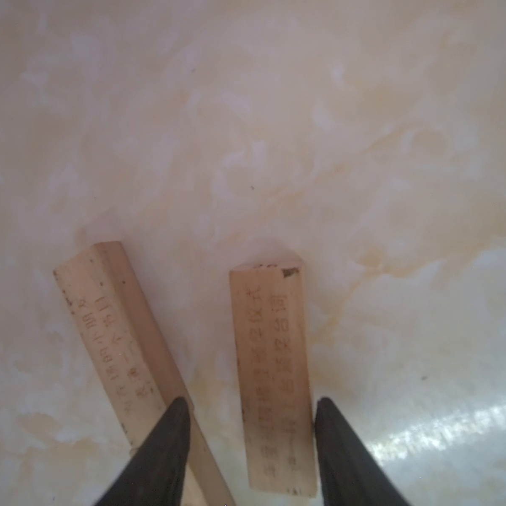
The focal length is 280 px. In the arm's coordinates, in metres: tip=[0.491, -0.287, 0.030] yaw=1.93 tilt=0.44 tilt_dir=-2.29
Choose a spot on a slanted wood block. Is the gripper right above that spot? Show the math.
Slanted wood block: pixel (272, 380)
Going straight down, the gripper lands at: (253, 411)
Offset right in the picture ≈ 0.008 m
Offset up in the picture ≈ 0.012 m
Picture right, in the arm's axes = (cos(yaw), sin(yaw)) = (cos(1.93), sin(1.93)) = (-0.352, 0.936)
Picture up, in the arm's axes = (-sin(yaw), cos(yaw)) = (-0.936, -0.352)
Move = offset right × picture right + offset up × picture up = 0.008 × (-0.352, 0.936) + 0.012 × (-0.936, -0.352) = (-0.014, 0.003) m
New position = tip + move = (0.491, -0.287) + (-0.014, 0.003) = (0.477, -0.284) m
Length of the move = √((-0.014)² + 0.003²) = 0.014 m
Lined up (within 0.02 m)? 0.014 < 0.02, so yes
